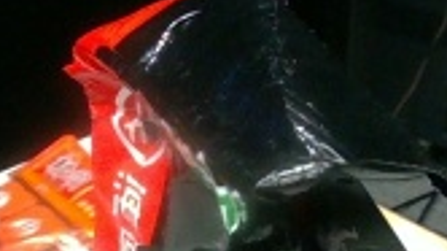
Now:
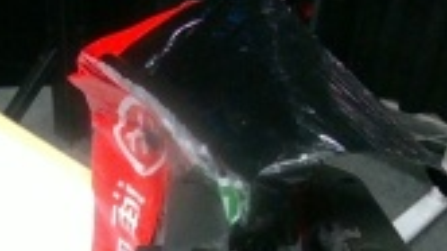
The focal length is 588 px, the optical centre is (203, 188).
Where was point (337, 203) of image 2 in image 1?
on the gripper
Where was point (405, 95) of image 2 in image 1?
out of view
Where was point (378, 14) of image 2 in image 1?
out of view
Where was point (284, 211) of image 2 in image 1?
on the gripper
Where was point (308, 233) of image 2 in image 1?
on the gripper
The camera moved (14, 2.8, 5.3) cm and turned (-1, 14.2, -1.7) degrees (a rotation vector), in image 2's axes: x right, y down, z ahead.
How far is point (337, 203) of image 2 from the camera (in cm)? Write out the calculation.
In image 1: it moves with the camera, so can't triangulate
Depth by eye ≈ 8.9 cm
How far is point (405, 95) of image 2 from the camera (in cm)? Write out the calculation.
In image 1: out of view, so can't triangulate
Depth by eye ≈ 215.2 cm
